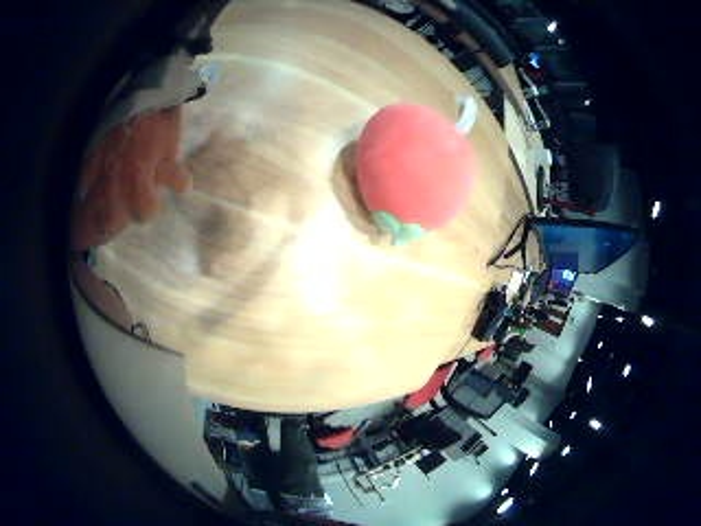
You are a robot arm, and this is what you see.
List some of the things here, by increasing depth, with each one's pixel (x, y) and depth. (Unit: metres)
1. red plush tomato: [415, 169], 0.108 m
2. red chair: [485, 356], 1.307 m

